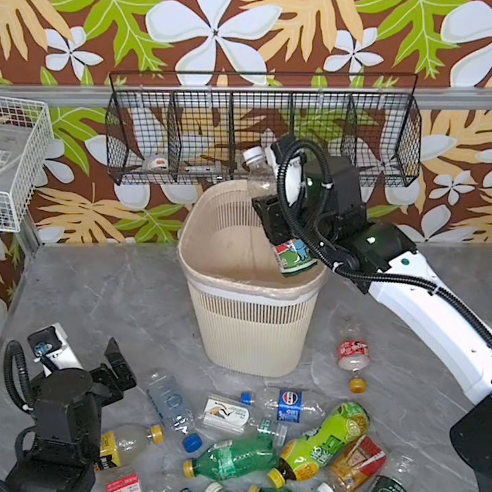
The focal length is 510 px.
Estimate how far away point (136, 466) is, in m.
0.892
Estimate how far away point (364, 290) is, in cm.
62.1
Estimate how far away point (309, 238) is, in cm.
68.4
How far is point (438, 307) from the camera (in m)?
0.561
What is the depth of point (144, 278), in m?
1.162
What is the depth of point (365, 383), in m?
0.975
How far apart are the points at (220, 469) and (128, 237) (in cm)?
64.8
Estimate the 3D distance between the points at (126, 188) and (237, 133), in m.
0.308
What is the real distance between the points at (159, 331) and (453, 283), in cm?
67.6
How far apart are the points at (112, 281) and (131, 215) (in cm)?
16.4
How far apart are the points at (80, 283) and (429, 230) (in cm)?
84.2
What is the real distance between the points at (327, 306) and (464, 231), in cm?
42.0
